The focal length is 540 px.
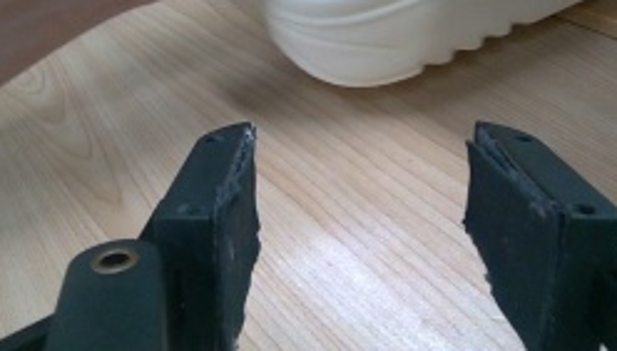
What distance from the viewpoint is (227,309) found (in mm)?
80

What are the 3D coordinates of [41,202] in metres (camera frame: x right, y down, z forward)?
(-0.126, 0.013, 0.259)

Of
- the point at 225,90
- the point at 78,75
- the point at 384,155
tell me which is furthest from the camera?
the point at 78,75

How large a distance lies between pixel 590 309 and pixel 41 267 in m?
0.221

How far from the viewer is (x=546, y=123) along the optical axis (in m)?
0.234

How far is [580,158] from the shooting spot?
21.9 centimetres

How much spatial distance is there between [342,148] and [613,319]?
0.180 meters

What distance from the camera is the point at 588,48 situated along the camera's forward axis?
258mm

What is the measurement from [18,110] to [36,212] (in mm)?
86

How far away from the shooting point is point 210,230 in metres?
0.073

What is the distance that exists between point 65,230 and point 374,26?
162 millimetres

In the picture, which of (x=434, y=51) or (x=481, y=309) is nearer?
(x=481, y=309)

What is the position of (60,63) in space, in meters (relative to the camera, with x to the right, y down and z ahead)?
(-0.153, -0.070, 0.333)

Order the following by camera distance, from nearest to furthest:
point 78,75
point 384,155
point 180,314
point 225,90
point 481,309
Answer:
point 180,314
point 481,309
point 384,155
point 225,90
point 78,75

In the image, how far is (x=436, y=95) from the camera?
25.7cm

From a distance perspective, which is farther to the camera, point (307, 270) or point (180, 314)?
point (307, 270)

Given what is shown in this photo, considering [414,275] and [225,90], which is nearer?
[414,275]

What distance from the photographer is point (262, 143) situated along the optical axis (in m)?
0.257

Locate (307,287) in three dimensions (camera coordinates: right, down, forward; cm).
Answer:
(0.0, 4.1, 20.5)

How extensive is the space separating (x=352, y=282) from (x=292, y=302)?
23 millimetres

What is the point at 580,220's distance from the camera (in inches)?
2.79

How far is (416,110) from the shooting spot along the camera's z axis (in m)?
0.253
